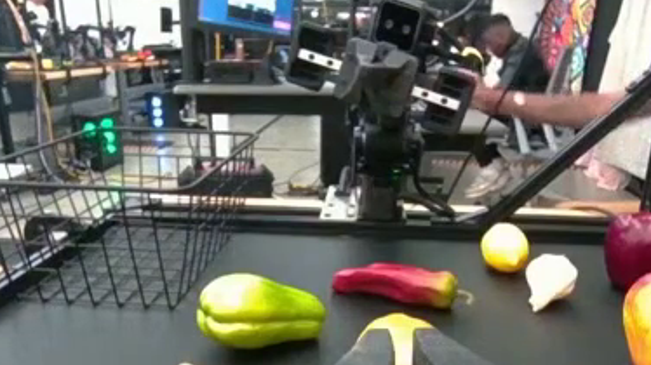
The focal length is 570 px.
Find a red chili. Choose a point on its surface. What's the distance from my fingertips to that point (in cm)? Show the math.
Where the fingertips would meet: pixel (403, 364), depth ≈ 11.0 cm
Red chili: pixel (413, 285), depth ≈ 54.0 cm
Ahead = object depth − fingertip depth = 54.0 − 11.0 = 43.0 cm
Right of the fingertips ≈ 5.0 cm
Down from the fingertips ≈ 0.0 cm
Straight-line distance = √(ahead² + right² + down²) = √(43.0² + 5.0² + 0.0²) = 43.3 cm
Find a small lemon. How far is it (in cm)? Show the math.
Position in the image: (503, 242)
Edges: (504, 223), (504, 272)
Size in pixels = 272 − 223 = 49 px
Physical size ≈ 5.7 cm
Distance = focal length × physical size / size in pixels = 570 × 5.7 / 49 = 66.3 cm
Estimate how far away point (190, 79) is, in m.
1.329
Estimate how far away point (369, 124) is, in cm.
69.6
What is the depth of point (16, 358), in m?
0.442
